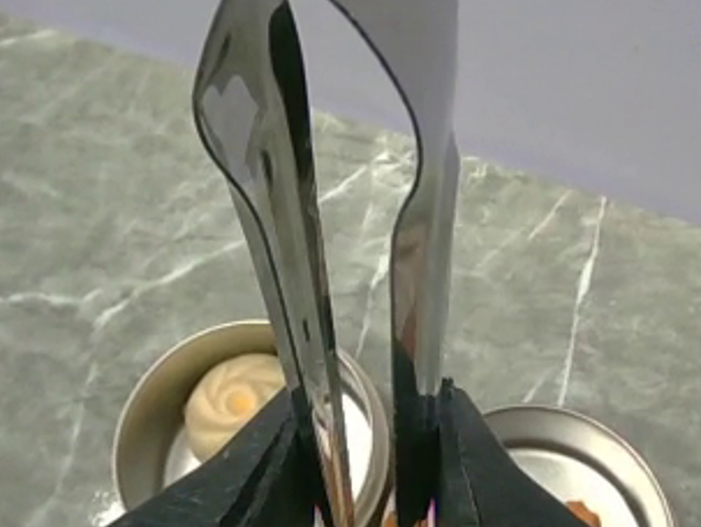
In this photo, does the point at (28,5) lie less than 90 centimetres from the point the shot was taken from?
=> yep
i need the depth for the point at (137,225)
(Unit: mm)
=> 497 millimetres
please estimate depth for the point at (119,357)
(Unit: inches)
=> 18.2 inches
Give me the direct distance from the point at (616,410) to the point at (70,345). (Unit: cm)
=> 27.1 centimetres
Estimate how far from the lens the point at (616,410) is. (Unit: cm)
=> 40.7 centimetres
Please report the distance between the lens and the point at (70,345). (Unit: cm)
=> 46.9 centimetres
